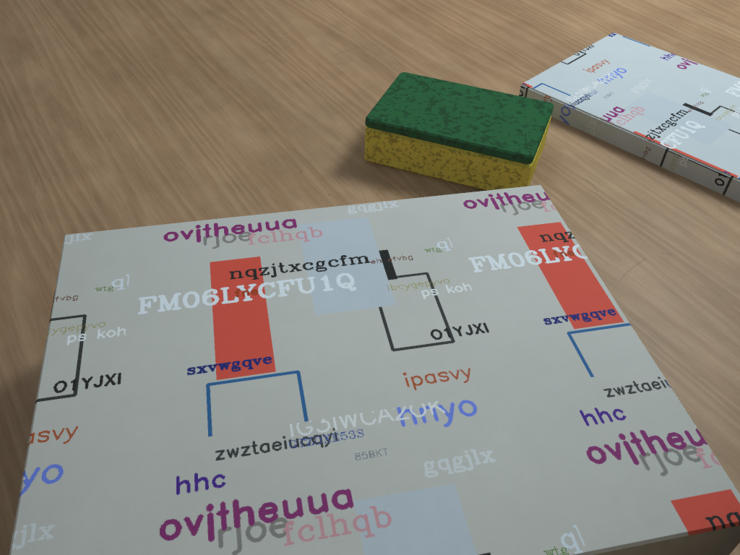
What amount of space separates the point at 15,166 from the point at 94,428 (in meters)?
0.267

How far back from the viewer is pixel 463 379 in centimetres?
23.1

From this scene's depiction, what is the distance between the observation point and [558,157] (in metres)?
0.440

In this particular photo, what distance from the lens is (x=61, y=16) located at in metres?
0.572

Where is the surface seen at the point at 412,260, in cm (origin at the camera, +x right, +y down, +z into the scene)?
(1.7, -0.7, 27.3)

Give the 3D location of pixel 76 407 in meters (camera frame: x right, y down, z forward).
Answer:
(-0.093, 0.041, 0.219)

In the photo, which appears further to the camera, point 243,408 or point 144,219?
point 144,219

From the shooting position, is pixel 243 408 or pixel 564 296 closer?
pixel 243 408

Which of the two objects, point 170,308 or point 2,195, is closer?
point 170,308

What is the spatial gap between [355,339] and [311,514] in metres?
0.067

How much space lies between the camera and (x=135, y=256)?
0.888 feet

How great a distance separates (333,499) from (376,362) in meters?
0.052

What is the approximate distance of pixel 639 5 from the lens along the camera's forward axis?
2.039 feet

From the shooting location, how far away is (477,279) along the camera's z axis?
0.267 metres

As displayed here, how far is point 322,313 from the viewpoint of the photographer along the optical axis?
9.90 inches

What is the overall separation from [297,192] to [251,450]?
0.222 metres

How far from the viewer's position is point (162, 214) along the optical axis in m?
0.387
